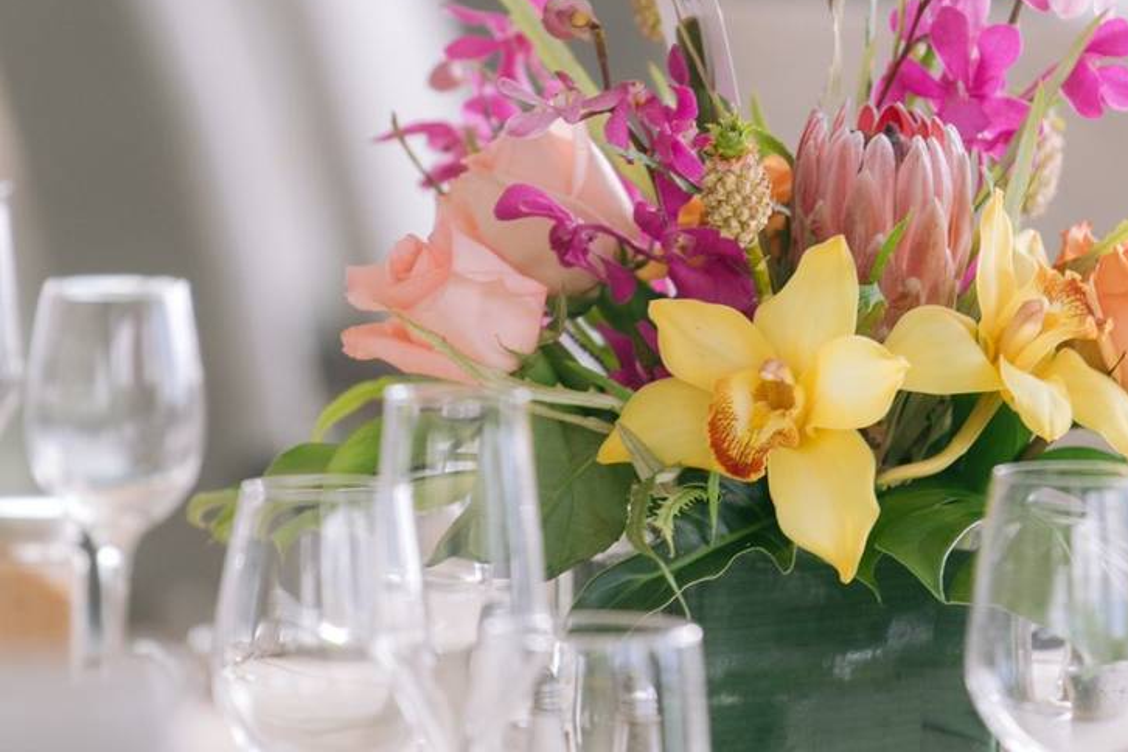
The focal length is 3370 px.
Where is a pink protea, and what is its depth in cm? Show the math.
Position in the image: (886, 193)
Edges: (821, 111), (957, 294)
Apparent span = sqrt((957 - 821)^2 + (294 - 111)^2) = 228 px
Actual span: about 7.6 cm
Distance from the camera = focal length * actual span / apparent span = 3370 * 7.6 / 228 = 112.3 cm
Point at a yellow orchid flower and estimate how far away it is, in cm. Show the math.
Position in the image: (777, 401)
Edges: (699, 302), (864, 547)
Apparent span = sqrt((864 - 699)^2 + (547 - 302)^2) = 295 px
Actual span: about 9.5 cm
Distance from the camera = focal length * actual span / apparent span = 3370 * 9.5 / 295 = 108.5 cm
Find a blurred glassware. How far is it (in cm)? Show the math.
Position in the image: (115, 418)
Edges: (115, 275), (115, 654)
Apparent span = 654 - 275 = 379 px
Actual span: about 17.7 cm
Distance from the camera = focal length * actual span / apparent span = 3370 * 17.7 / 379 = 157.4 cm
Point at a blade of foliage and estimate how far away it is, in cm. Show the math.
Position in the image: (695, 553)
Edges: (577, 606), (774, 515)
Apparent span = sqrt((774 - 577)^2 + (606 - 515)^2) = 217 px
Actual span: about 7.1 cm
Distance from the camera = focal length * actual span / apparent span = 3370 * 7.1 / 217 = 110.3 cm
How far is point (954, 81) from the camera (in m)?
1.164
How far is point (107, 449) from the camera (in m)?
1.570
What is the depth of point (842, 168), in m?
1.116
